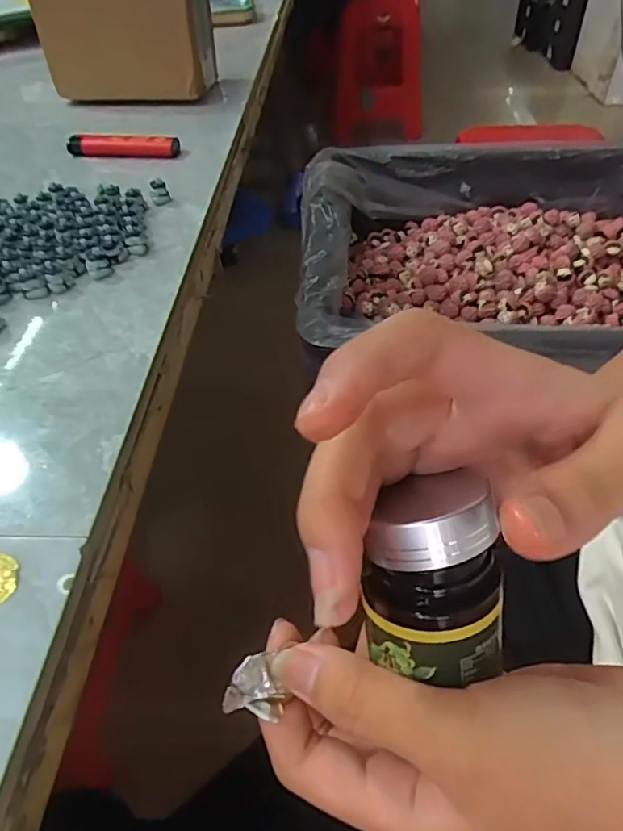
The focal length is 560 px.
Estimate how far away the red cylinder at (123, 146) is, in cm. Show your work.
Edges: (66, 145), (180, 147)
True size ~ 7.9 cm
Size in pixels = sqrt((180 - 66)**2 + (147 - 145)**2) = 114 px
Distance = focal length * true size / size in pixels = 560 * 7.9 / 114 = 38.8 cm
